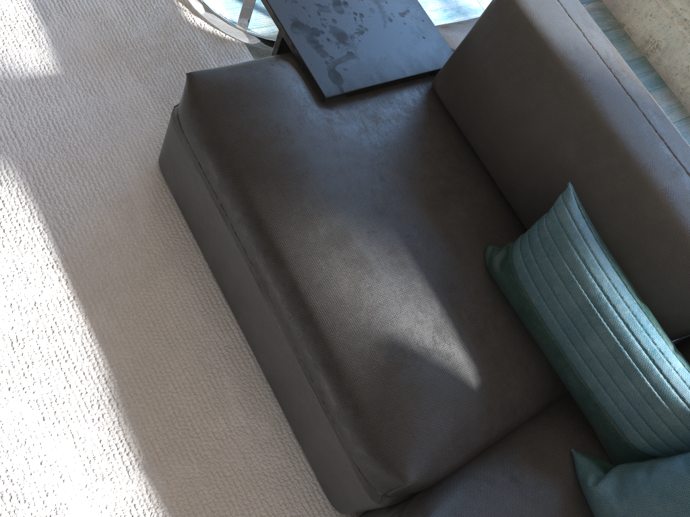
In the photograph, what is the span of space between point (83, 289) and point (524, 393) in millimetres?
989

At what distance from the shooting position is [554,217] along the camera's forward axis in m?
1.14

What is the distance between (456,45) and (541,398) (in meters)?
0.92

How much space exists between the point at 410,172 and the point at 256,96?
0.37 metres

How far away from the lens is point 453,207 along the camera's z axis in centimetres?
133

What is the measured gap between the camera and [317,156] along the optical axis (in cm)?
125

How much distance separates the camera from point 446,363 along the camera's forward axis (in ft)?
3.78

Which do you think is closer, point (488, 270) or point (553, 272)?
point (553, 272)

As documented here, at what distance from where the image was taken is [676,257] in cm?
111

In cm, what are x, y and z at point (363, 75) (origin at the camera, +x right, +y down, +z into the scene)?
(4, -43, 139)

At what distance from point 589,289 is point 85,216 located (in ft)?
3.72

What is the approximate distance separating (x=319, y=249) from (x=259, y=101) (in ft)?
1.16

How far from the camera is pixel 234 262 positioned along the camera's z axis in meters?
1.32

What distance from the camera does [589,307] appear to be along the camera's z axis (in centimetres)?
111

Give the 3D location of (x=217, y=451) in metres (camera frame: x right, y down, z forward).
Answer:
(-0.28, 0.42, 1.30)

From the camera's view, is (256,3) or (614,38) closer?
(256,3)

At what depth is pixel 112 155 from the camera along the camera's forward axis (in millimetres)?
1517

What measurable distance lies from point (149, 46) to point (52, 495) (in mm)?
1197

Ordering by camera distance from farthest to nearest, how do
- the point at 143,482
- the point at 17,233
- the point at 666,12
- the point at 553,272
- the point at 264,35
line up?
the point at 666,12 > the point at 264,35 > the point at 17,233 > the point at 143,482 > the point at 553,272

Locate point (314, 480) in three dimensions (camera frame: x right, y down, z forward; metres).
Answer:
(-0.07, 0.50, 1.35)

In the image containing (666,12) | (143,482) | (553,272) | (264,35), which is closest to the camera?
(553,272)

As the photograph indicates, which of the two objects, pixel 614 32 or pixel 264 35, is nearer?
pixel 264 35

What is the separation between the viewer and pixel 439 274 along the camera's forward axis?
4.03 feet
